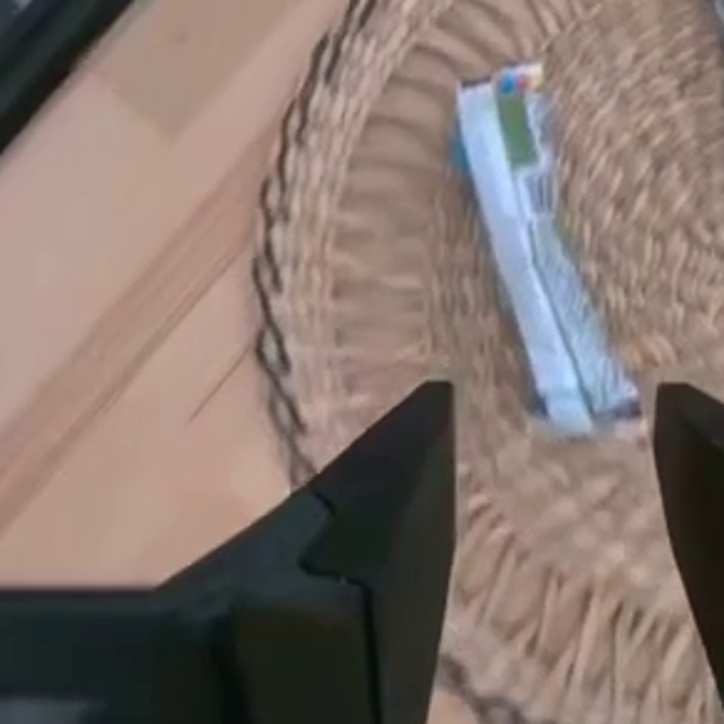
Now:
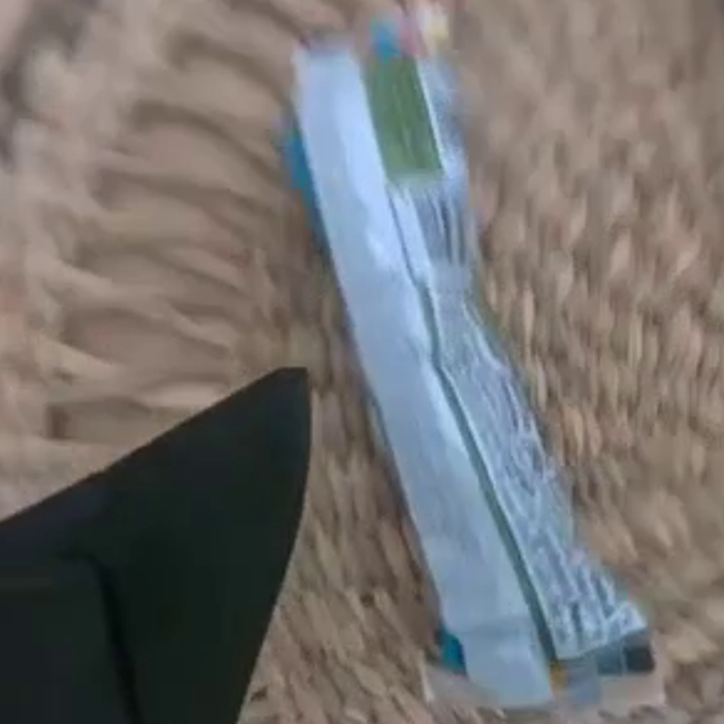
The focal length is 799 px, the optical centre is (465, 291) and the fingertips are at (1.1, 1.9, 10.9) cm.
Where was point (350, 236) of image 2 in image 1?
[490, 197]
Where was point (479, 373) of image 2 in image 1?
[558, 269]
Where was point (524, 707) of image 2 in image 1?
[577, 435]
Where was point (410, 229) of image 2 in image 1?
[522, 195]
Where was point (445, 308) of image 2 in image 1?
[540, 235]
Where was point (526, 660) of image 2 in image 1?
[578, 411]
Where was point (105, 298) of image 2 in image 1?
[358, 227]
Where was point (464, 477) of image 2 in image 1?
[548, 322]
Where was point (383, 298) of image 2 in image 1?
[507, 231]
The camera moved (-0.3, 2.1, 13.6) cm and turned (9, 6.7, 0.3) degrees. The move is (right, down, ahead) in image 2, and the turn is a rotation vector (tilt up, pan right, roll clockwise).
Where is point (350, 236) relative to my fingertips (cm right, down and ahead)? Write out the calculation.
Same point in image 1: (490, 197)
Lens distortion: small
With the camera's turn undone = (490, 197) rotated by (-9, -6.7, -0.3) degrees = (396, 323)
Parallax in y = 323 - 236 = 87 px
Pixels from centre = 323 - 291 = 32 px
Depth = (focal length * move down - pixels from centre * move ahead) / parallax = (799 * 2.1 - 32 * 13.6) / 87 = (1677.9 - 435.2) / 87 = 1242.7 / 87 = 14.3 cm
Right of the camera = (x - centre x) * depth / focal length = (350 - 465) * 14.3 / 799 = -2.1 cm
Down from the camera = (y - centre y) * depth / focal length = (236 - 291) * 14.3 / 799 = -1.0 cm
From the fingertips = (right, down, depth) - fingertips = (-2.1, -1.0, 14.3) - (1.1, 1.9, 10.9) = (-3.2, -2.9, 3.4) cm
Is that point where the fingertips would close? no
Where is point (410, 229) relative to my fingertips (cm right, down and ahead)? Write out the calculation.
Same point in image 1: (522, 195)
Lens distortion: small
With the camera's turn undone = (522, 195) rotated by (-9, -6.7, -0.3) degrees = (428, 321)
Parallax in y = 321 - 229 = 92 px
Pixels from centre = 321 - 291 = 30 px
Depth = (focal length * move down - pixels from centre * move ahead) / parallax = (799 * 2.1 - 30 * 13.6) / 92 = (1677.9 - 408) / 92 = 1269.9 / 92 = 13.8 cm
Right of the camera = (x - centre x) * depth / focal length = (410 - 465) * 13.8 / 799 = -0.9 cm
Down from the camera = (y - centre y) * depth / focal length = (229 - 291) * 13.8 / 799 = -1.1 cm
From the fingertips = (right, down, depth) - fingertips = (-0.9, -1.1, 13.8) - (1.1, 1.9, 10.9) = (-2.0, -3.0, 2.9) cm
Is that point where the fingertips would close? no
